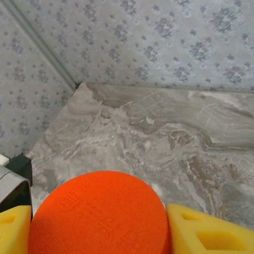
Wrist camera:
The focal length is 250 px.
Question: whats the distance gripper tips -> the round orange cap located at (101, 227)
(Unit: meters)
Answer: 0.010 m

